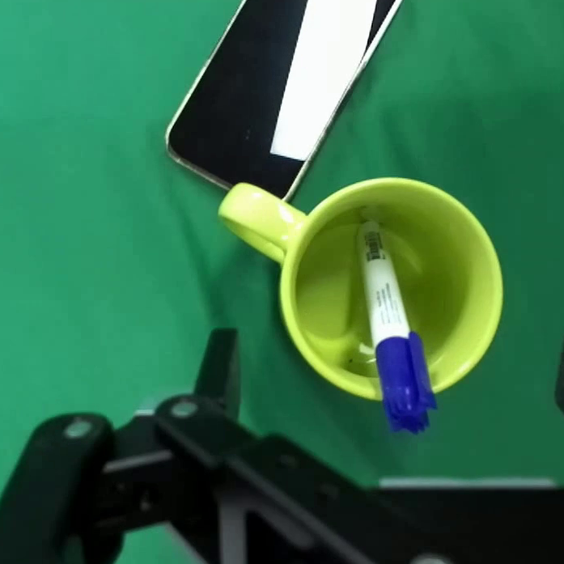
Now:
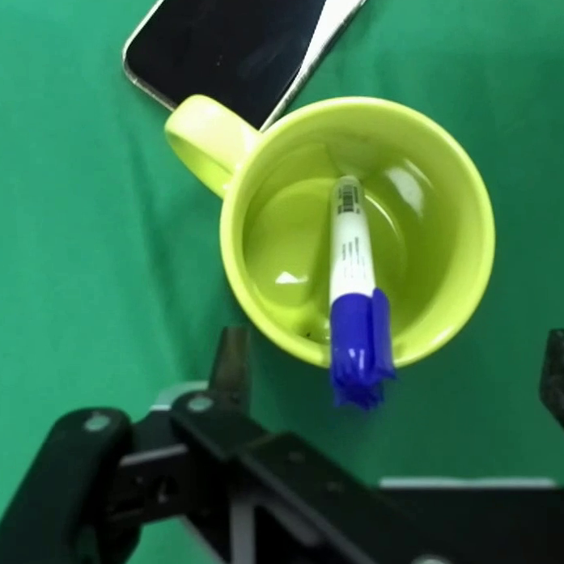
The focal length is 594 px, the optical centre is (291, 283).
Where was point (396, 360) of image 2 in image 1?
[434, 388]
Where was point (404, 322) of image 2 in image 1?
[434, 348]
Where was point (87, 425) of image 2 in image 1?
on the gripper
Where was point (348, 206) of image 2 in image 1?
[375, 253]
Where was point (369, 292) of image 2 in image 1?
[405, 335]
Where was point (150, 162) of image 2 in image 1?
[199, 228]
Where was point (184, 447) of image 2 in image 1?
on the gripper
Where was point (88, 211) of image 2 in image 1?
[151, 276]
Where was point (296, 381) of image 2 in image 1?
[344, 401]
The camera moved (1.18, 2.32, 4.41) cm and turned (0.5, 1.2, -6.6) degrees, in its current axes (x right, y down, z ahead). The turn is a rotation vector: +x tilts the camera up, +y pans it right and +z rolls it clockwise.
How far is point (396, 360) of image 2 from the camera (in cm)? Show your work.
Match in image 1: (434, 388)
Lens distortion: small
With the camera's turn undone = (434, 388) rotated by (-0.5, -1.2, 6.6) degrees = (408, 408)
Shift in y = 408 - 360 = 48 px
Pixels from centre = 408 - 283 = 125 px
Depth = (focal length * move down - pixels from centre * move ahead) / shift = (594 * 2.32 - 125 * 4.41) / 48 = (1378.08 - 551.25) / 48 = 826.83 / 48 = 17.2 cm
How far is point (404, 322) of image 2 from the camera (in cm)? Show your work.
Match in image 1: (434, 348)
Lens distortion: small
With the camera's turn undone = (434, 348) rotated by (-0.5, -1.2, 6.6) degrees = (412, 368)
Shift in y = 368 - 322 = 46 px
Pixels from centre = 368 - 283 = 85 px
Depth = (focal length * move down - pixels from centre * move ahead) / shift = (594 * 2.32 - 85 * 4.41) / 46 = (1378.08 - 374.85) / 46 = 1003.23 / 46 = 21.8 cm
